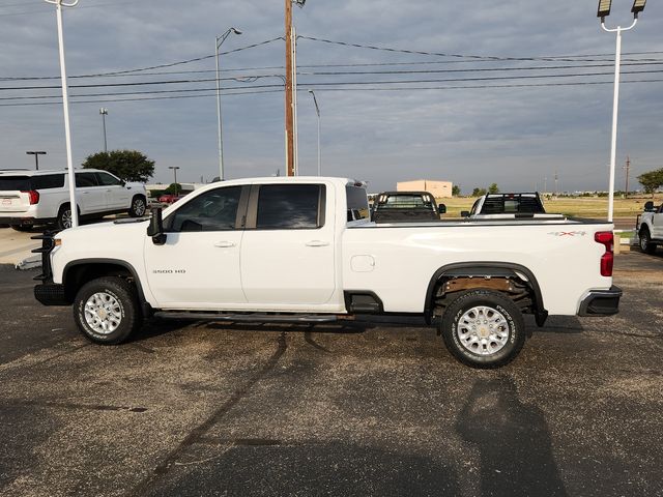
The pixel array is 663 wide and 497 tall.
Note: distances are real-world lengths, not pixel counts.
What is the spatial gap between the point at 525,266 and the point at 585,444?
5.93 feet

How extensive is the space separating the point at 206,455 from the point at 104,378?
2.02 metres

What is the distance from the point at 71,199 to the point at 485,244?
40.8ft

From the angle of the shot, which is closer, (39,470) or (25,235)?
(39,470)

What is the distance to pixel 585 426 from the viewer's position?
12.3 feet

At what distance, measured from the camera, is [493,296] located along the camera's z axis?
16.1 feet

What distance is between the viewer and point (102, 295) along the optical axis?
19.2 feet

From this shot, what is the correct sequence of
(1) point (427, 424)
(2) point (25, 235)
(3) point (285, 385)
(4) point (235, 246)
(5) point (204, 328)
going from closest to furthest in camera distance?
(1) point (427, 424)
(3) point (285, 385)
(4) point (235, 246)
(5) point (204, 328)
(2) point (25, 235)

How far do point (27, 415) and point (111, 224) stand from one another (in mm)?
2601

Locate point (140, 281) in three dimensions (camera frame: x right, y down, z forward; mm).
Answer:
(-2196, 375, 5750)

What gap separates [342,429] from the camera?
12.3ft

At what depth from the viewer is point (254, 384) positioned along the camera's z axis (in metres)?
4.65

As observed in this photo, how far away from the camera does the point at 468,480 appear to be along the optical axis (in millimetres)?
3014

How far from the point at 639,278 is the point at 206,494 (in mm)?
10500

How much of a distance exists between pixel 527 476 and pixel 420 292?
2239mm

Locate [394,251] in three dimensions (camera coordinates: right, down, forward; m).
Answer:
(0.63, 0.03, 5.03)

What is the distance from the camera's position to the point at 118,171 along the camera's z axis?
60469 mm

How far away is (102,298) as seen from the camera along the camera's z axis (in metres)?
5.87

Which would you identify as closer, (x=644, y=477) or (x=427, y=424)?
(x=644, y=477)

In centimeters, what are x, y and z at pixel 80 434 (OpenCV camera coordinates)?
(-185, 137, 369)

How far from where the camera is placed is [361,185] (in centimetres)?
632

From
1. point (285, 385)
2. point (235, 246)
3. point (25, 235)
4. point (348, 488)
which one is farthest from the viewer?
point (25, 235)

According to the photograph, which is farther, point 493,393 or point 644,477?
point 493,393
